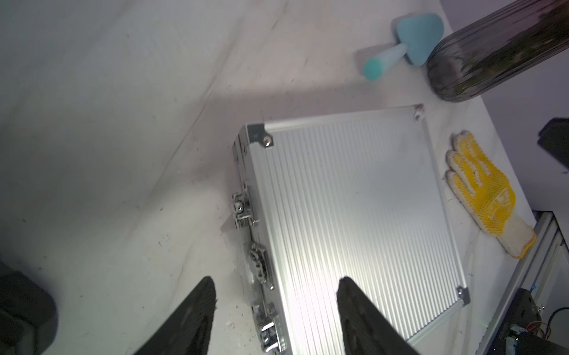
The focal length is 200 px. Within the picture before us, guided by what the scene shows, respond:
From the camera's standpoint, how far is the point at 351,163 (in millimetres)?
179

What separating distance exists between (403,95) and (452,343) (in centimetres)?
34.9

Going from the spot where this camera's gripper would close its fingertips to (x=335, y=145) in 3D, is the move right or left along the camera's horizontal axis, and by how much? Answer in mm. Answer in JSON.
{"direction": "right", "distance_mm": 48}

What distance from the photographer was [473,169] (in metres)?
0.336

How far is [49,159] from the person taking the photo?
0.149 meters

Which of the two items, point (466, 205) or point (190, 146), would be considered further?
point (466, 205)

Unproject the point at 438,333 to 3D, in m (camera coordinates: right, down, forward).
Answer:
(0.222, 0.208, 0.279)

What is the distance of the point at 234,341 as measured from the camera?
0.599 ft

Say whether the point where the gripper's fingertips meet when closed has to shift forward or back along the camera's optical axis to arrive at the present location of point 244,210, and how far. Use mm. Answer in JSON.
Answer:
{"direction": "forward", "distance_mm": 69}

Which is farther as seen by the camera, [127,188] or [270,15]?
[270,15]

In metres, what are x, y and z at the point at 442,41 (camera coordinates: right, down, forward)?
(0.260, -0.201, 0.320)

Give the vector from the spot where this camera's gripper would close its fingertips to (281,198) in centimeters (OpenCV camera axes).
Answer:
(0.1, -3.4, 5.6)

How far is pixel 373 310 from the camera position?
72 mm

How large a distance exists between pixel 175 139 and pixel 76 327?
0.492ft

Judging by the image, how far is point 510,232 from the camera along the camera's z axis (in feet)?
1.155

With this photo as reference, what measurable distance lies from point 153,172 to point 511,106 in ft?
2.085

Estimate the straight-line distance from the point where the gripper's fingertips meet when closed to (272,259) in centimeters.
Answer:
5.0

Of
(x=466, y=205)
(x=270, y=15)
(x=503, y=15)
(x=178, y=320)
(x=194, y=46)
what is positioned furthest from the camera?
(x=466, y=205)

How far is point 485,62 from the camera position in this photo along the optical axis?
0.944 ft

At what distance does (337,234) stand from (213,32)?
0.730 feet

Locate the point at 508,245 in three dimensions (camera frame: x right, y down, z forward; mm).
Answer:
(401, 116, 351)

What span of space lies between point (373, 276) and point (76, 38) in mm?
311

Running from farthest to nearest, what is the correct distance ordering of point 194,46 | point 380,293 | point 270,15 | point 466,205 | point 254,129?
1. point 466,205
2. point 270,15
3. point 194,46
4. point 380,293
5. point 254,129

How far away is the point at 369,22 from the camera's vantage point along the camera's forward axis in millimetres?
298

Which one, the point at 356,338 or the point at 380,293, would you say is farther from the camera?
the point at 380,293

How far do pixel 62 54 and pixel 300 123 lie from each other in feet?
0.646

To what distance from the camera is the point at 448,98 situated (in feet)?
1.093
